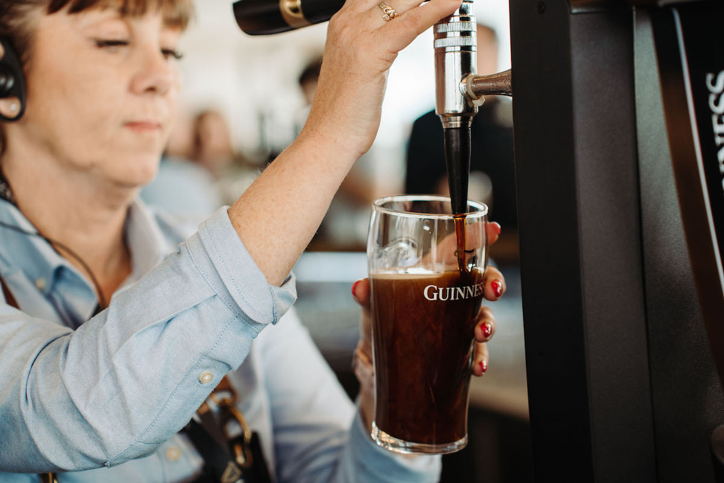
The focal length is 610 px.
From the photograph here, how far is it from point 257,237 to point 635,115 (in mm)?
303

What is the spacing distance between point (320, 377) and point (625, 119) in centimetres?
96

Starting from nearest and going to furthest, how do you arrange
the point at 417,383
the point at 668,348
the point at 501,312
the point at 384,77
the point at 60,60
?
the point at 668,348 < the point at 384,77 < the point at 417,383 < the point at 60,60 < the point at 501,312

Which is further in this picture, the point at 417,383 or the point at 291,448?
the point at 291,448

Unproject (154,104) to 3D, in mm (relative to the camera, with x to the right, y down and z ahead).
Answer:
(-392, -259, 1156)

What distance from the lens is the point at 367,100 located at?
511 mm

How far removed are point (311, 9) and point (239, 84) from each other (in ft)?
6.30

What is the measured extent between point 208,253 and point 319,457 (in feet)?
2.48

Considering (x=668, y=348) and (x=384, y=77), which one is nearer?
(x=668, y=348)

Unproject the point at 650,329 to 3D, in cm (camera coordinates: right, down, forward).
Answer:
(20, 6, 42)

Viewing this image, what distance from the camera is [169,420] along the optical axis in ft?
1.80

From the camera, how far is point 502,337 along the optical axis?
2047 mm

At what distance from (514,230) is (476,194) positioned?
7.9 inches

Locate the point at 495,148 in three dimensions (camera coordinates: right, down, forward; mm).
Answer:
(467, -326, 2143)

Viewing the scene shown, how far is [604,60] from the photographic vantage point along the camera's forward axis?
1.32 ft

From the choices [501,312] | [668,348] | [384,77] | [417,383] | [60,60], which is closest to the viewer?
[668,348]

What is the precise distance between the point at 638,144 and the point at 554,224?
0.07 m

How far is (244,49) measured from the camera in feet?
7.78

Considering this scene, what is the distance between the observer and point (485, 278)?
658mm

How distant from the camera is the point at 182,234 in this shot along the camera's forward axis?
1.29 metres

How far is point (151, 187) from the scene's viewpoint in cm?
222

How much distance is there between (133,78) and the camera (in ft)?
3.67

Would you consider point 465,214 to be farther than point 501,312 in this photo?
No
